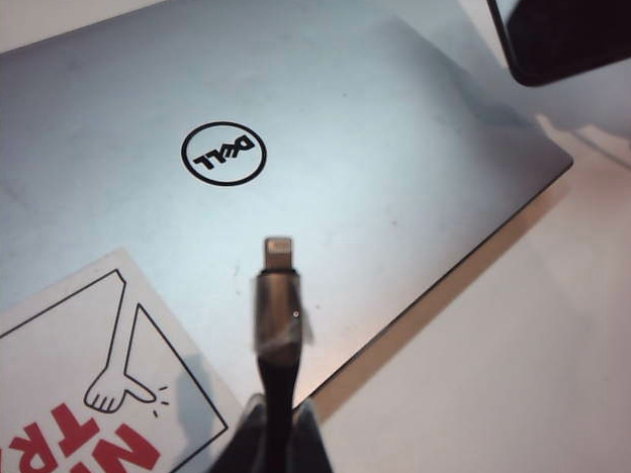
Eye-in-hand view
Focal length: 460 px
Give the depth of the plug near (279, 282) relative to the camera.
I'd estimate 9 cm.
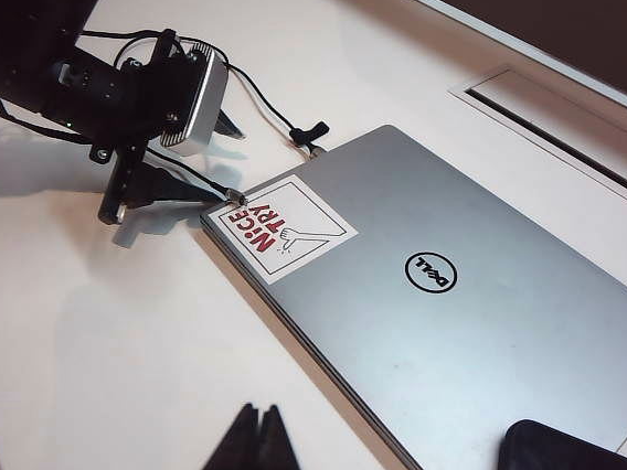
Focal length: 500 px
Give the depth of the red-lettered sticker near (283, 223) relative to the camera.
I'd estimate 42 cm.
